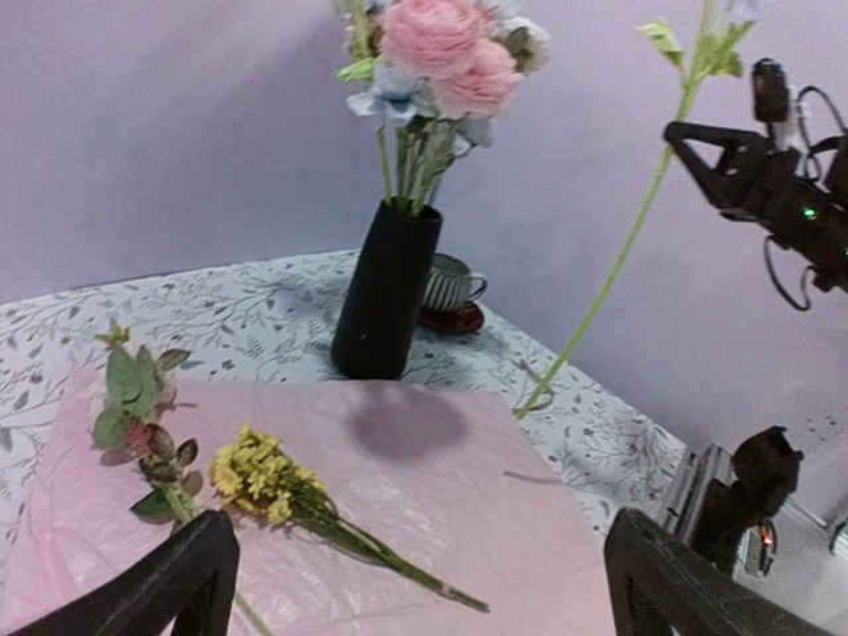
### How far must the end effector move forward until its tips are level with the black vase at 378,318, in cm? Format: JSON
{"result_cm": 38.7}

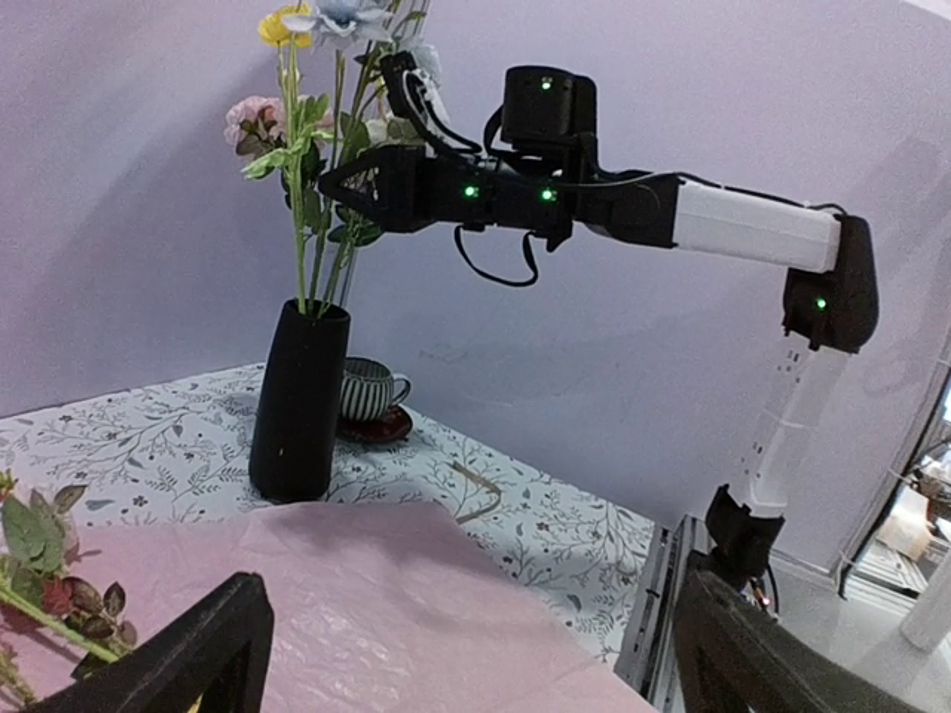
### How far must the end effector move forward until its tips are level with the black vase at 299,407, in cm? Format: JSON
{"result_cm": 35.1}

